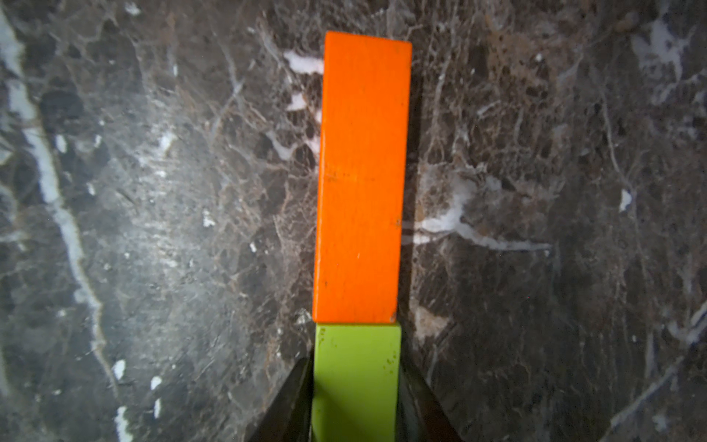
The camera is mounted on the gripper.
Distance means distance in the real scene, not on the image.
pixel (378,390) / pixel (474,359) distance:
4.8cm
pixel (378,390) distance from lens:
8.3cm
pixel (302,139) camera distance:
9.3cm
